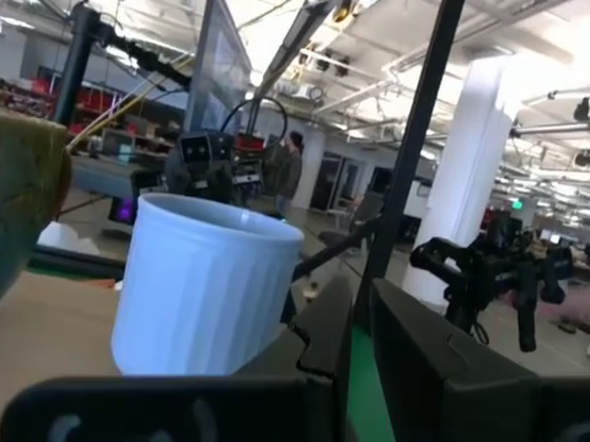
**Find the distance between the pale mug near x=205, y=289 and the camera. In centimeters, please. Number only.**
19.7

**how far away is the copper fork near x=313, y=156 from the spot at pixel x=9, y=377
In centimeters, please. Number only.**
Not visible

